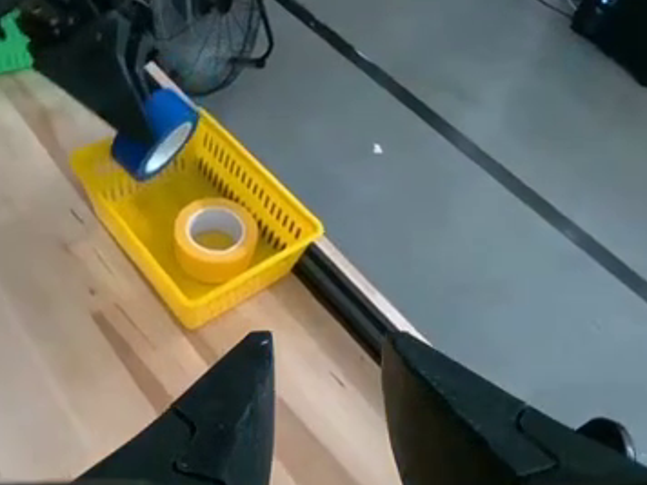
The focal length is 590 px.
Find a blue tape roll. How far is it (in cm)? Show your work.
Position in the image: (173, 117)
Endpoints: (125, 170), (184, 101)
Span in the image = sqrt((184 - 125)^2 + (170 - 101)^2) = 91 px
Physical span: about 6.1 cm
Distance from the camera = focal length * physical span / span in the image = 590 * 6.1 / 91 = 39.5 cm
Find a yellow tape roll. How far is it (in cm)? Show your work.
Position in the image: (215, 222)
Endpoints: (175, 240), (257, 240)
Span in the image = 257 - 175 = 82 px
Physical span: about 5.8 cm
Distance from the camera = focal length * physical span / span in the image = 590 * 5.8 / 82 = 41.7 cm
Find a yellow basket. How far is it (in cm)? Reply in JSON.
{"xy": [215, 171], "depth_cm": 46.4}
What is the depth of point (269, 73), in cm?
207.1
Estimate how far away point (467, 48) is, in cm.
238.8
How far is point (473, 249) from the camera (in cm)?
169.3
